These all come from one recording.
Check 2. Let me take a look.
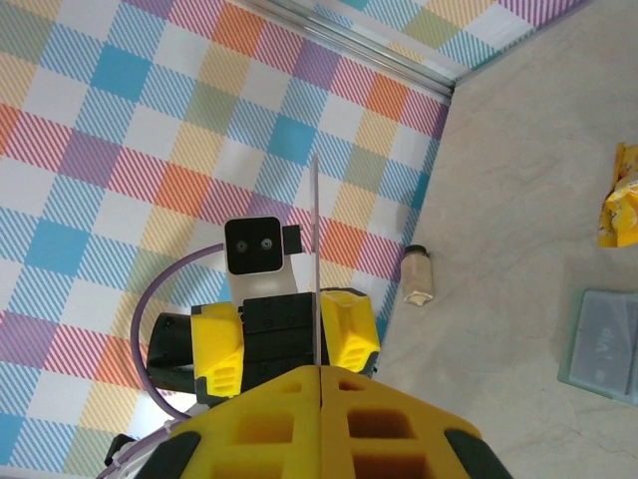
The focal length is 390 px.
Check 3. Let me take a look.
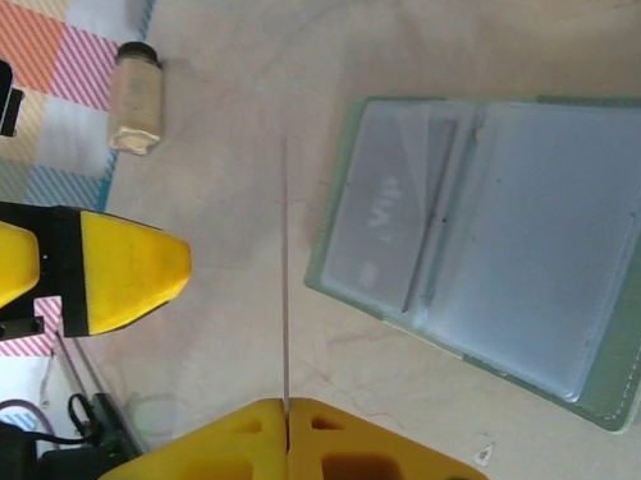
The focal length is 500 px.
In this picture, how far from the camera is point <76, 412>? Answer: 50.8 cm.
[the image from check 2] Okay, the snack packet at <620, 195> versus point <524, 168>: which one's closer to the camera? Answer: The snack packet at <620, 195>.
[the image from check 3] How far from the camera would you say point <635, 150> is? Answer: 16.3 cm.
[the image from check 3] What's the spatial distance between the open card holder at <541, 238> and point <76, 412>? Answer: 50.3 cm.
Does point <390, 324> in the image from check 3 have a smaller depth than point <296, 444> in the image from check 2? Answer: No.
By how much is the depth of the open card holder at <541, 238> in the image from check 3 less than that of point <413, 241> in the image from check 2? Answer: 63.7 cm.
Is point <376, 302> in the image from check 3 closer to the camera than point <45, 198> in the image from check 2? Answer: Yes.
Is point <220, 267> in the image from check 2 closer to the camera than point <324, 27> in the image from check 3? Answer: No.
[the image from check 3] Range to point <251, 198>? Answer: 33.9 cm.
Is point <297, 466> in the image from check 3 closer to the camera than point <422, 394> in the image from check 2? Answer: Yes.
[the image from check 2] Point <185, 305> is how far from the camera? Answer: 76.9 cm.
